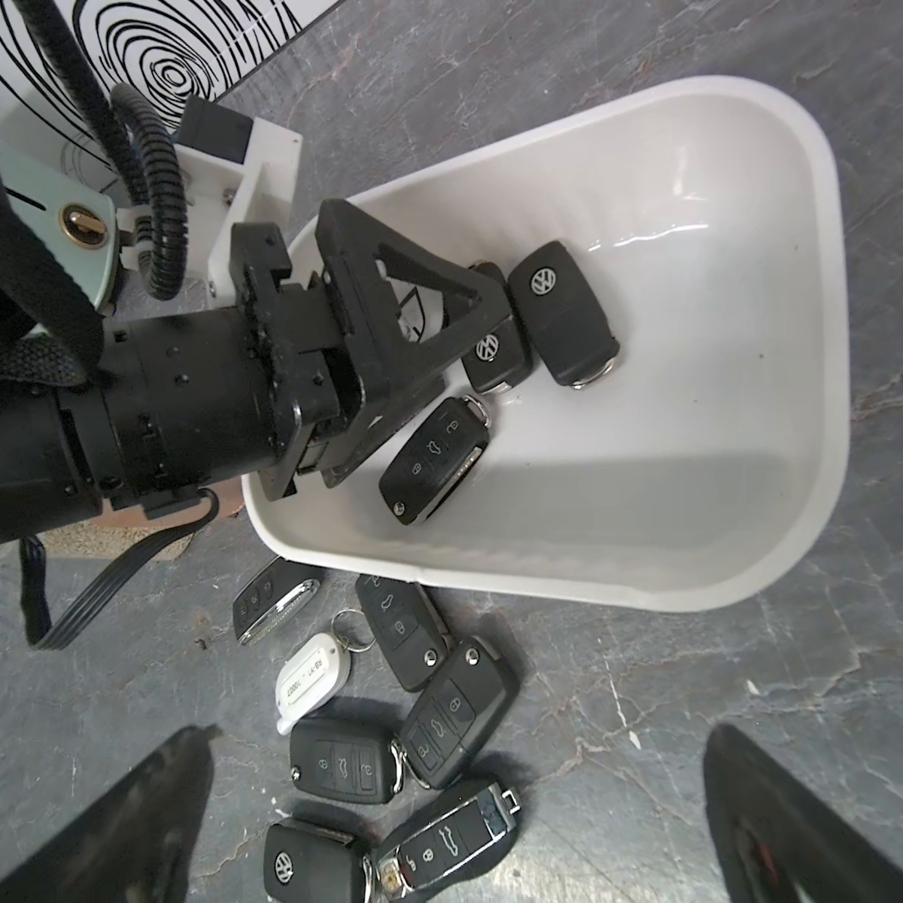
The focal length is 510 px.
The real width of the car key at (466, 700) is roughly 3 cm.
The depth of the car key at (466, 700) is 22 cm.
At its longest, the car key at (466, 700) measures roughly 7 cm.
